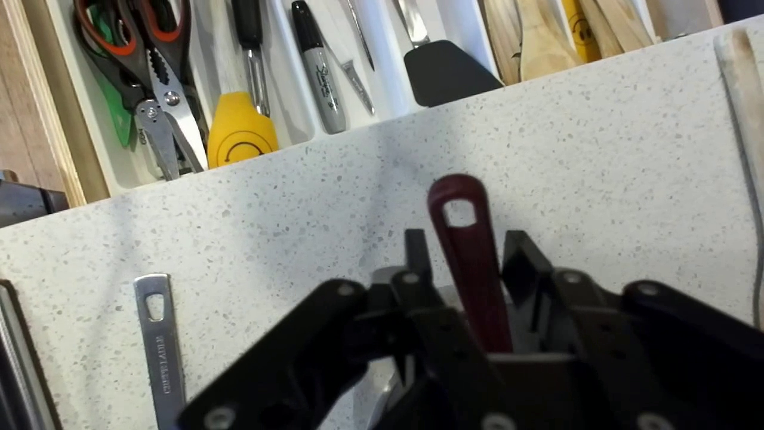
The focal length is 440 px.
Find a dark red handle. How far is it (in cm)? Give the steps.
Position in the image: (474, 263)
Edges: (450, 268), (497, 260)
Span in pixels = sqrt((497 - 450)**2 + (268 - 260)**2) = 48 px
True span ~ 1.8 cm
Distance = focal length * true span / span in pixels = 440 * 1.8 / 48 = 16.5 cm
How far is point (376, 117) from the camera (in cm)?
45.4
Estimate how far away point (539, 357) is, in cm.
10.0
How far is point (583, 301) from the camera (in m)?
0.117
